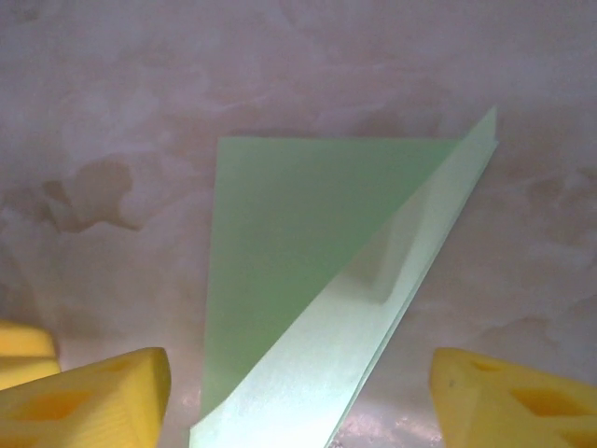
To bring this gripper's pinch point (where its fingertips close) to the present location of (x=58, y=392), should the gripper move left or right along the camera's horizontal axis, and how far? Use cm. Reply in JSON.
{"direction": "left", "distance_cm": 4.7}

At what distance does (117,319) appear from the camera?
135 millimetres

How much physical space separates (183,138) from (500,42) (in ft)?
0.346

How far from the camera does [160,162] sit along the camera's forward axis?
0.430 ft

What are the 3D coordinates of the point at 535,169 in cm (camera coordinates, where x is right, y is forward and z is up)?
(6.9, 10.5, 1.7)

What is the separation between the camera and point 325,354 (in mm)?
115

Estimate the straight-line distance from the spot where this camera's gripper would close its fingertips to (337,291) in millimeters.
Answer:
28

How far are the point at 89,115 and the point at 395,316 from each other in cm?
13.2

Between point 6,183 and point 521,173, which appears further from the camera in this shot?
point 6,183

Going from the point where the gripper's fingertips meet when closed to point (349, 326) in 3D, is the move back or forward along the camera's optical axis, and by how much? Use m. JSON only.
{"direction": "forward", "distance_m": 0.020}

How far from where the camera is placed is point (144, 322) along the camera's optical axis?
133mm

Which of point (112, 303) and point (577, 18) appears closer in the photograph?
point (577, 18)

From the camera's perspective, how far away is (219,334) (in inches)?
4.93

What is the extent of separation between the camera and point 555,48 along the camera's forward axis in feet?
0.342

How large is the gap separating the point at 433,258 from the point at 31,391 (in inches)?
4.06

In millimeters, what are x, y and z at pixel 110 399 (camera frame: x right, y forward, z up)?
(-34, 66, -31)

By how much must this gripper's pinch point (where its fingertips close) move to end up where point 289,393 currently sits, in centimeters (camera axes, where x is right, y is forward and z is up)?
(-0.4, 2.4, -1.8)

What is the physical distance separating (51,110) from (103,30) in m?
0.037

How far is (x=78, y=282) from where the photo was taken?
0.455 ft

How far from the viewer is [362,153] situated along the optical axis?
11.4cm

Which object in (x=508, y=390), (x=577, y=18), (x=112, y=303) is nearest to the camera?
(x=508, y=390)

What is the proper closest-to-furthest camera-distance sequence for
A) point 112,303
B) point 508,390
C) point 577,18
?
point 508,390 → point 577,18 → point 112,303

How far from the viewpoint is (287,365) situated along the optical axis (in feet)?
0.385

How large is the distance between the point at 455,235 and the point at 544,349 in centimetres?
4.1

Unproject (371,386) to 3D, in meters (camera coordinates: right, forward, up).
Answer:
(0.023, 0.116, -0.050)

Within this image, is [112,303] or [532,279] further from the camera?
[112,303]
